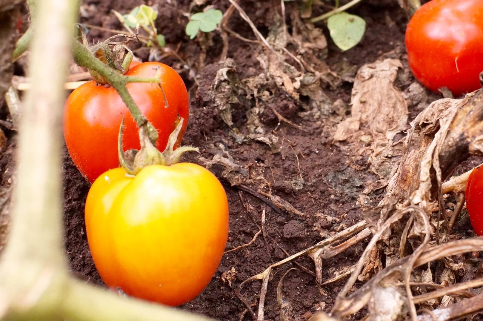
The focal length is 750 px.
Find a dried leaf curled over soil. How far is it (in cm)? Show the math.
Position in the image: (375, 115)
Edges: (371, 169), (380, 60)
Apparent span = √((380 - 371)² + (169 - 60)²) = 109 px
Real span ≈ 6.2 cm
Distance from the camera = focal length × real span / apparent span = 750 × 6.2 / 109 = 42.7 cm
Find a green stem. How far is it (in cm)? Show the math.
Position in the image: (116, 84)
Edges: (74, 40), (157, 139)
Apparent span = √((157 - 74)² + (139 - 40)²) = 129 px
Real span ≈ 5.4 cm
Distance from the camera = focal length × real span / apparent span = 750 × 5.4 / 129 = 31.4 cm
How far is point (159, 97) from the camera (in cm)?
34.3
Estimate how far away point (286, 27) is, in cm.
47.2
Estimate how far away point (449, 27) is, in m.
0.41
